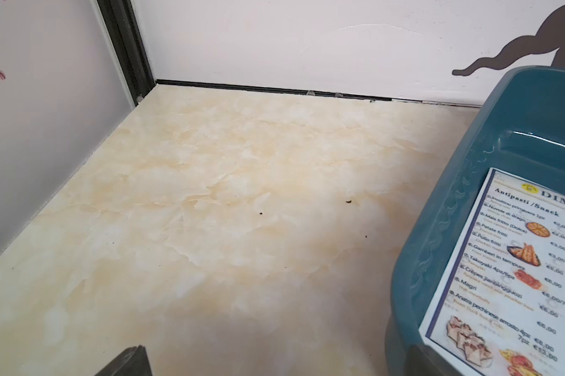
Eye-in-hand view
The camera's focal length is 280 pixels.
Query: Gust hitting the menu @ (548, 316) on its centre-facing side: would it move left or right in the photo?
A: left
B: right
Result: B
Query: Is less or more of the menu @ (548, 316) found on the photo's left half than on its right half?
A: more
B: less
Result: B
